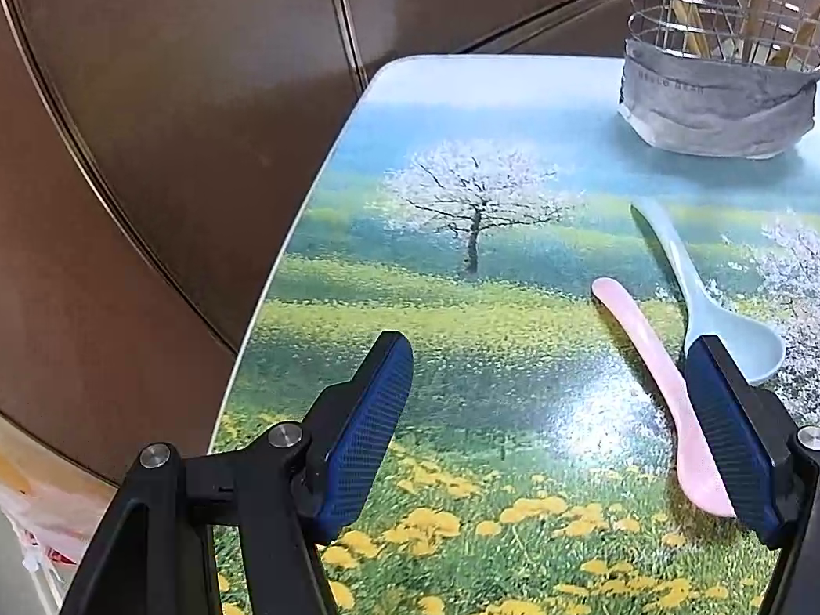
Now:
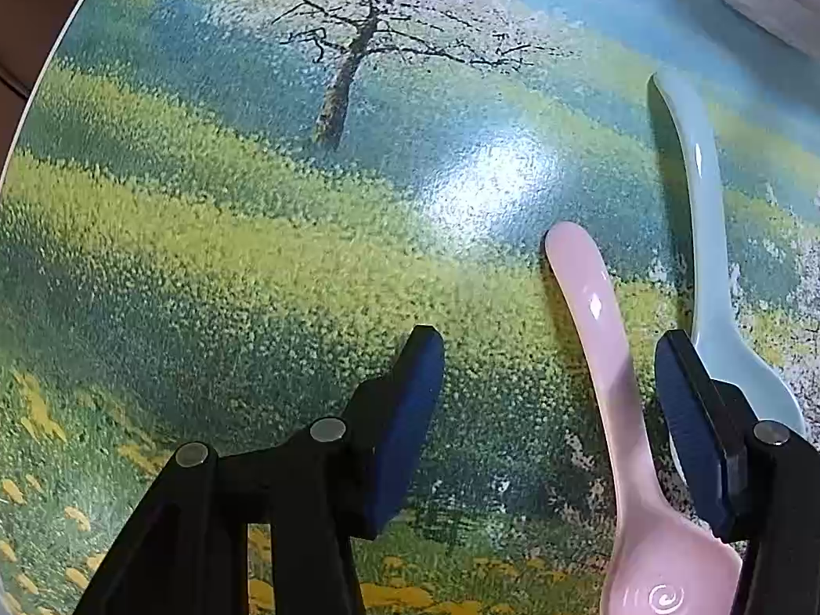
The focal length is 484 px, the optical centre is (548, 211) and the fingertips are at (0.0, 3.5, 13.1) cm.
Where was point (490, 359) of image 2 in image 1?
[576, 349]
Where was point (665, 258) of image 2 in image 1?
[664, 285]
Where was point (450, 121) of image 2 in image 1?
[531, 249]
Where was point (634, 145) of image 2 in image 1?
[631, 238]
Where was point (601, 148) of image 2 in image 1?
[613, 243]
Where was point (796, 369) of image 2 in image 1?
[782, 327]
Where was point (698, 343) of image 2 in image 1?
[693, 316]
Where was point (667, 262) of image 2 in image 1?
[666, 287]
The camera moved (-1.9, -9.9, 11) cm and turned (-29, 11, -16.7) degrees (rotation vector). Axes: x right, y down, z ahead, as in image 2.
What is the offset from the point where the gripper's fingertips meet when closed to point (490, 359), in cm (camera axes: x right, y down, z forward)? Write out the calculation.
Match in image 1: (576, 349)
Lens distortion: small
Without the rotation = (576, 349) rotated by (29, -11, 16.7) degrees = (478, 90)
Shift in y = 90 - 359 = -269 px
Pixels from centre = 90 - 211 = -121 px
Depth = (focal length * move down - pixels from centre * move ahead) / shift = (484 * (-9.9) - (-121) * 11) / (-269) = (-4791.6 - (-1331)) / (-269) = -3460.6 / (-269) = 12.9 cm
Right of the camera ~ -1.6 cm
Down from the camera ~ 4.1 cm
From the fingertips = (right, down, depth) - fingertips = (-1.6, 4.1, 12.9) - (0.0, 3.5, 13.1) = (-1.6, 0.6, -0.2) cm
Would closing now pinch that exact spot? yes
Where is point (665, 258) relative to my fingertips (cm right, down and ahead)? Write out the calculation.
Match in image 1: (664, 285)
Lens distortion: small
Without the rotation = (664, 285) rotated by (29, -11, 16.7) degrees = (581, 54)
Shift in y = 54 - 258 = -204 px
Pixels from centre = 54 - 211 = -157 px
Depth = (focal length * move down - pixels from centre * move ahead) / shift = (484 * (-9.9) - (-157) * 11) / (-204) = (-4791.6 - (-1727)) / (-204) = -3064.6 / (-204) = 15.0 cm
Right of the camera = (x - centre x) * depth / focal length = (665 - 548) * 15.0 / 484 = 3.6 cm
Down from the camera = (y - centre y) * depth / focal length = (258 - 211) * 15.0 / 484 = 1.5 cm
From the fingertips = (right, down, depth) - fingertips = (3.6, 1.5, 15.0) - (0.0, 3.5, 13.1) = (3.6, -2.0, 1.9) cm
Would closing now pinch that exact spot? no
